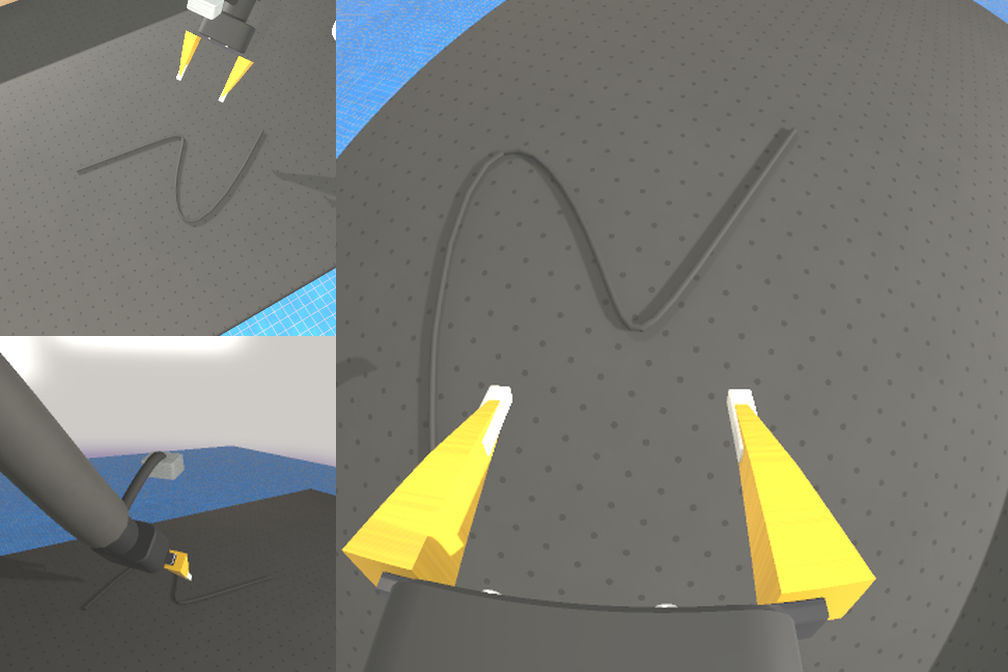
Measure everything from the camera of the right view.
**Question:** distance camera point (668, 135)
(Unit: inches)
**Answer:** Approx. 11.6 inches

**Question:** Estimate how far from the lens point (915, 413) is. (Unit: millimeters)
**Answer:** Approx. 246 millimeters

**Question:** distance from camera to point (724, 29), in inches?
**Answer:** Approx. 13.4 inches

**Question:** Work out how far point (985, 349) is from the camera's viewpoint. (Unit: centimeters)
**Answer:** Approx. 26.2 centimeters

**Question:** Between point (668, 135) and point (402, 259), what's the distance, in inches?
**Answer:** Approx. 8.6 inches

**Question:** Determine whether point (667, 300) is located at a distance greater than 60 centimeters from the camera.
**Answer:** No

